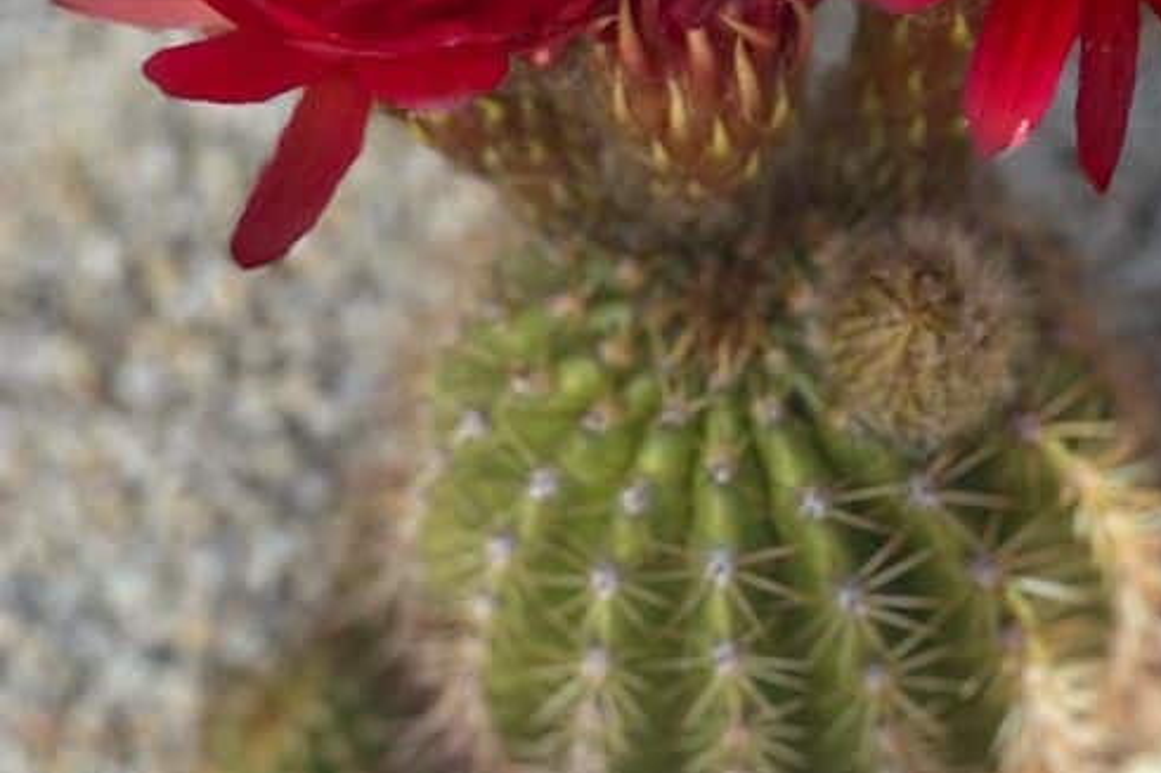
Q1. I want to know how far the ribbed cactus stem near (767, 559) is from the camera.
A1. 49.0 centimeters

